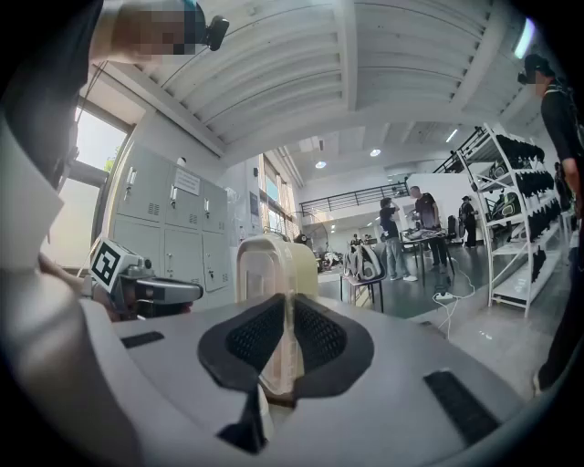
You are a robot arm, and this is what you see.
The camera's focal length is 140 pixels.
Tell me the distance from the viewpoint to the spot at pixel (320,203).
22.6 feet
In this picture, how far from the camera is the spot at pixel (239,233)?
4.6 feet
what is distance of the spot at pixel (390,312) to the camera
4.1 feet
From where this photo was taken, how far away is the spot at pixel (191,187)?
2.9 feet
How much further from the lens than the spot at pixel (386,239) is the spot at pixel (377,212)?
12.0 feet
Along the viewing direction, how far away is the spot at pixel (349,142)?
15.7 feet
Between the spot at pixel (191,187) and the spot at pixel (320,203), how far is it?
21.2 feet
Length of the straight line joining the spot at pixel (239,233) and the spot at pixel (390,312)?
6.4 feet
